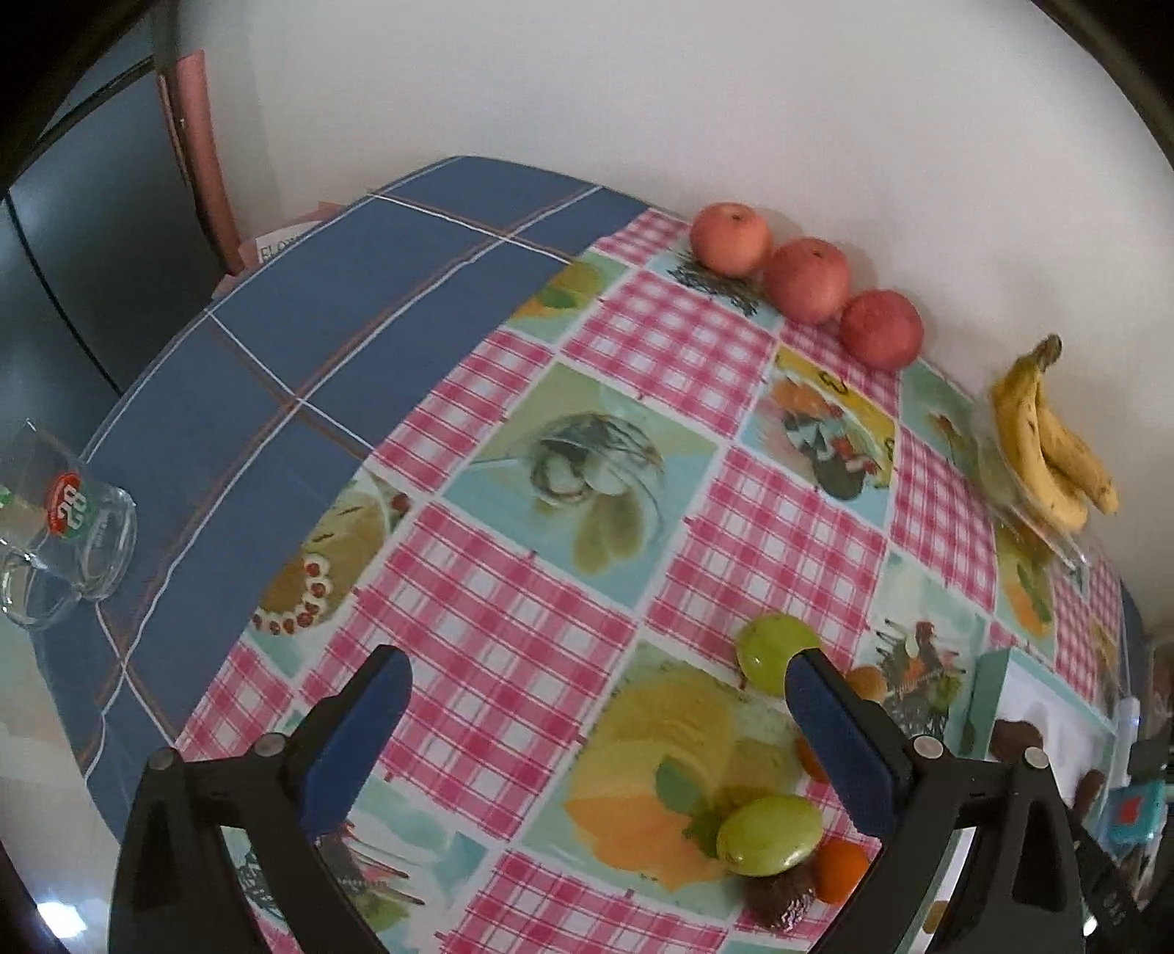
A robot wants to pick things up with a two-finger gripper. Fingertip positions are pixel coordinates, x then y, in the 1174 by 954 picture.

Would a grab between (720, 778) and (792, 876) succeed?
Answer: No

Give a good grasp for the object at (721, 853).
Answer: [[674, 839], [831, 815]]

